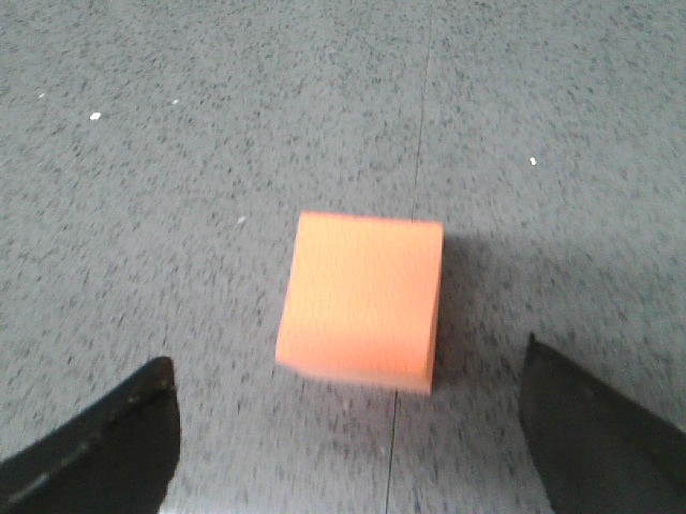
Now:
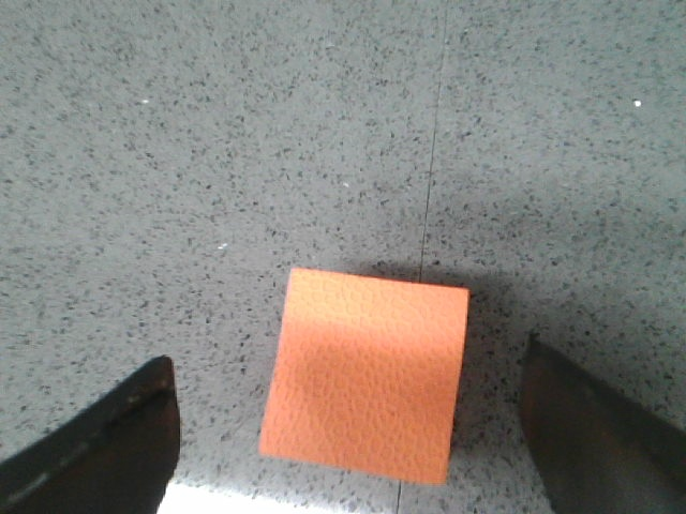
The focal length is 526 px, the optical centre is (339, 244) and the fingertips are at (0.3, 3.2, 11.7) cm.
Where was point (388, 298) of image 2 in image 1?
[379, 234]
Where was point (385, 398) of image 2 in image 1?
[376, 311]
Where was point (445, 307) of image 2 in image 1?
[424, 239]
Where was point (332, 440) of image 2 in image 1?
[334, 343]
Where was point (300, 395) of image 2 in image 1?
[308, 310]
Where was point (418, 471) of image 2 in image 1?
[403, 367]
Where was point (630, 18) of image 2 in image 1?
[585, 23]
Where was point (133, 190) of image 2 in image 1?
[165, 174]
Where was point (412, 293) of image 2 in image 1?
[397, 230]
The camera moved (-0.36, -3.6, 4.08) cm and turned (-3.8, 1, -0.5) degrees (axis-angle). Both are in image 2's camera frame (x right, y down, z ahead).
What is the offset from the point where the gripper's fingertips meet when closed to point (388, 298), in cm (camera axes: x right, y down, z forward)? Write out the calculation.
In image 1: (379, 234)
Lens distortion: small
Without the rotation = (379, 234) rotated by (3.8, -1, 0.5) degrees = (370, 199)
Disparity in y = 199 - 298 = -99 px
Pixels from centre = 199 - 244 = -45 px
Depth = (focal length × move down - pixels from centre × move ahead) / disparity = (526 × (-3.6) - (-45) × 4.08) / (-99) = (-1893.6 - (-183.6)) / (-99) = -1710 / (-99) = 17.3 cm
Right of the camera = (x - centre x) × depth / focal length = (388 - 339) × 17.3 / 526 = 1.6 cm
Down from the camera = (y - centre y) × depth / focal length = (298 - 244) × 17.3 / 526 = 1.8 cm
From the fingertips = (right, down, depth) - fingertips = (1.6, 1.8, 17.3) - (0.3, 3.2, 11.7) = (1.3, -1.4, 5.6) cm
Would the fingertips close on that exact spot? no
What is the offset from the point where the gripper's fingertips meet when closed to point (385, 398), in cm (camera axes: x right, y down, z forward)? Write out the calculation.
In image 1: (376, 311)
Lens distortion: small
Without the rotation = (376, 311) rotated by (3.8, -1, 0.5) degrees = (366, 276)
Disparity in y = 276 - 398 = -122 px
Pixels from centre = 276 - 244 = 32 px
Depth = (focal length × move down - pixels from centre × move ahead) / disparity = (526 × (-3.6) - 32 × 4.08) / (-122) = (-1893.6 - 130.56) / (-122) = -2024.16 / (-122) = 16.6 cm
Right of the camera = (x - centre x) × depth / focal length = (385 - 339) × 16.6 / 526 = 1.5 cm
Down from the camera = (y - centre y) × depth / focal length = (398 - 244) × 16.6 / 526 = 4.9 cm
From the fingertips = (right, down, depth) - fingertips = (1.5, 4.9, 16.6) - (0.3, 3.2, 11.7) = (1.2, 1.7, 4.9) cm
Would the fingertips close on that exact spot? no
